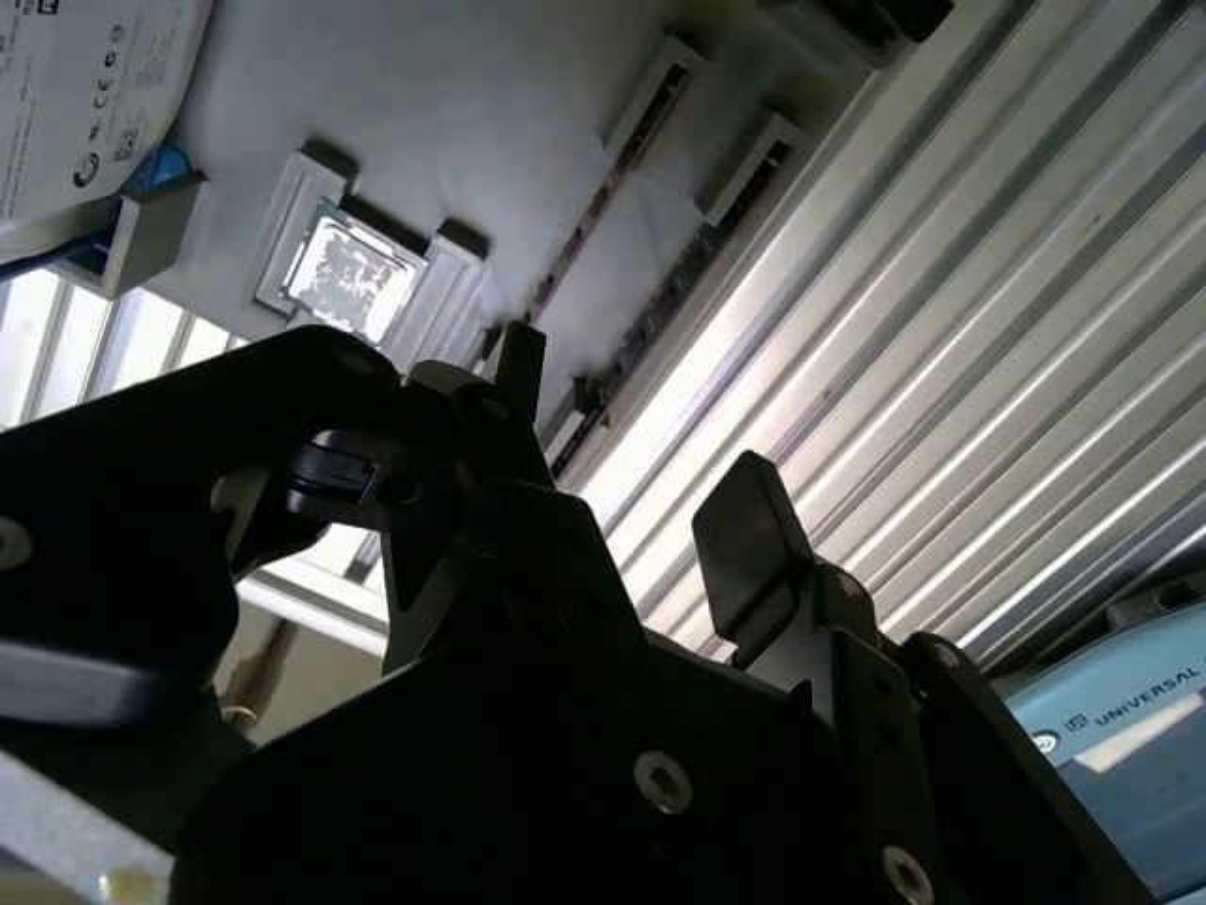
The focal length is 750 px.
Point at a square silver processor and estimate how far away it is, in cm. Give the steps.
Pixel: (353, 278)
Edges: (300, 246), (404, 307)
Apparent size = √((404 − 300)² + (307 − 246)²) = 121 px
True size ≈ 3.7 cm
Distance from the camera = focal length × true size ÷ apparent size = 750 × 3.7 ÷ 121 = 22.9 cm
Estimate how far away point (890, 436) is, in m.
0.294
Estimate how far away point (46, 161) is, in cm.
17.4
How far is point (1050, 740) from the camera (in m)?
0.328
